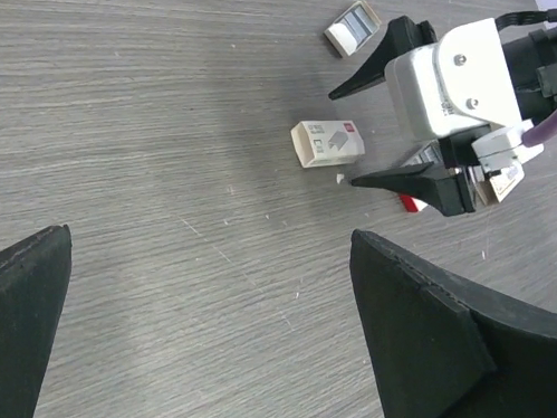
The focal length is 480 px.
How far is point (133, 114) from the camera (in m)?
0.299
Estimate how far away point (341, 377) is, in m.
0.324
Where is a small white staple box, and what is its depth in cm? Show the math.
Position in the image: (319, 140)
Edges: (326, 121), (329, 166)
Apparent size = sqrt((329 - 326)**2 + (166 - 121)**2) = 45 px
Physical size ~ 3.4 cm
Depth = focal length * physical size / apparent size = 480 * 3.4 / 45 = 36.3 cm
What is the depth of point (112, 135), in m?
0.288
